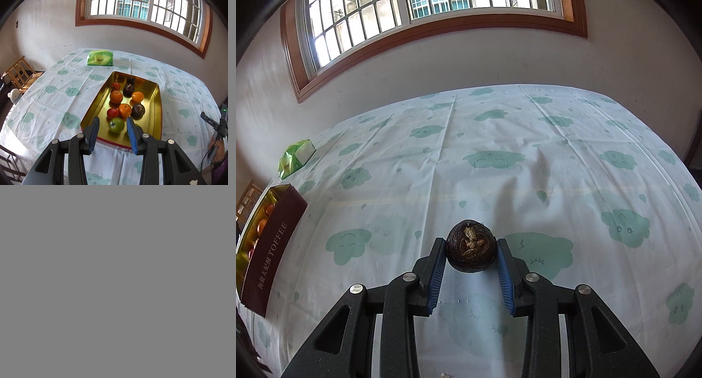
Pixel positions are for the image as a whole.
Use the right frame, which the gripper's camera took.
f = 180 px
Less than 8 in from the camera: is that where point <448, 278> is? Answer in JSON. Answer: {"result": true}
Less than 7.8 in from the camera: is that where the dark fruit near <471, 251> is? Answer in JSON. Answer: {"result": true}
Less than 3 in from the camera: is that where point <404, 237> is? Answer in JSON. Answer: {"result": false}
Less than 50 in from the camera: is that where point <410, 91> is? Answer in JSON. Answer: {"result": true}
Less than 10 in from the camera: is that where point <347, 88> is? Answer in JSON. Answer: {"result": false}
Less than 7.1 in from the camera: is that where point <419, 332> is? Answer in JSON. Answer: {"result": true}
